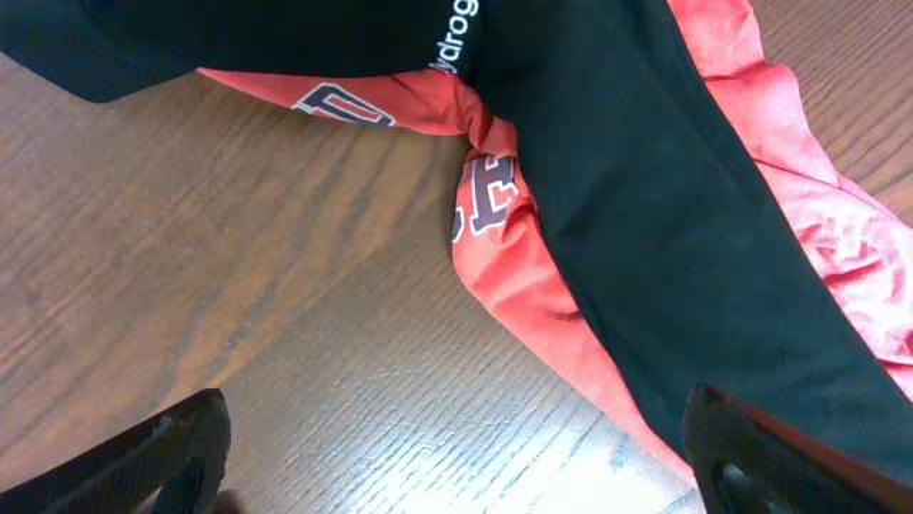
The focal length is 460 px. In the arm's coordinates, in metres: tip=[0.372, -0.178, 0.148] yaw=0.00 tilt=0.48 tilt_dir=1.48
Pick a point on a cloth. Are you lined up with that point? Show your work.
Cloth: pixel (853, 237)
Going straight down, the gripper lands at: (440, 334)
Error right in the picture ≈ 0.224 m
Error up in the picture ≈ 0.053 m
Picture right, in the arm's axes = (cos(yaw), sin(yaw)) = (cos(0.00), sin(0.00)) = (1.000, 0.000)
Picture up, in the arm's axes = (-sin(yaw), cos(yaw)) = (0.000, 1.000)
Move = error right × picture right + error up × picture up = 0.224 × (1.000, 0.000) + 0.053 × (0.000, 1.000) = (0.224, 0.053) m
New position = tip + move = (0.372, -0.178) + (0.224, 0.053) = (0.596, -0.125) m
Distance to move = √(0.224² + 0.053²) = 0.230 m
Lined up (within 0.02 m)? 0.230 ≥ 0.02, so no
